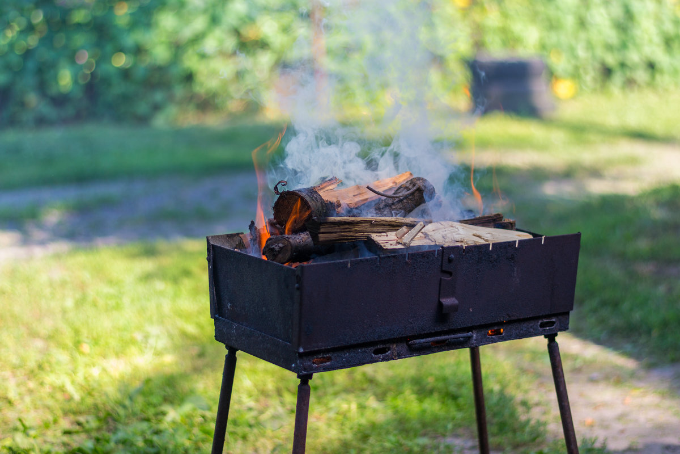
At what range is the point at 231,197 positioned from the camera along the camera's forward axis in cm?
693

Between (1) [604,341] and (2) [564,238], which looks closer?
(2) [564,238]

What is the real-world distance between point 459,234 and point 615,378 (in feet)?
6.16

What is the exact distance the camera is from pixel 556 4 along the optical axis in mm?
11102

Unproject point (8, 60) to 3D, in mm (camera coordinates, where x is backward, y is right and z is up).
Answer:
(-9266, -4441, 2226)

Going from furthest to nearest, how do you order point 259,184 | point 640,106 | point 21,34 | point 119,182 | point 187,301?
point 640,106 → point 21,34 → point 119,182 → point 187,301 → point 259,184

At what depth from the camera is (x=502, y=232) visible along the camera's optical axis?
2.27 meters

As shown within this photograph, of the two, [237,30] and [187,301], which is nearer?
[187,301]

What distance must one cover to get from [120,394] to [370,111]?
172 centimetres

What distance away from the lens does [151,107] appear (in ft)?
32.9

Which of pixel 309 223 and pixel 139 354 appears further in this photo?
pixel 139 354

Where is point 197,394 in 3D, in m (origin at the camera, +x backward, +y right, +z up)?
(-3.25, -0.67, -0.78)

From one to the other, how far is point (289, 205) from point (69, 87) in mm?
8441

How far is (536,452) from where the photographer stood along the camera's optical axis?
2.85m

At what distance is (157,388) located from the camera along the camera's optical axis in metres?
3.29

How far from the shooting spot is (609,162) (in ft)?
26.2

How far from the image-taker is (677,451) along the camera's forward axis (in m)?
2.82

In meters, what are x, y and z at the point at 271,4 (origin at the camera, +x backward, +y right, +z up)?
(-9.49, -0.94, 3.05)

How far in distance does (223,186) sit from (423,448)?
4.91 metres

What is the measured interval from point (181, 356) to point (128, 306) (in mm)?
716

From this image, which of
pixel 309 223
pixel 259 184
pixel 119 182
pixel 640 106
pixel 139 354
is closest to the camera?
pixel 309 223

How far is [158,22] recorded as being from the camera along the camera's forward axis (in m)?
9.39

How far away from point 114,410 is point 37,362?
2.27ft
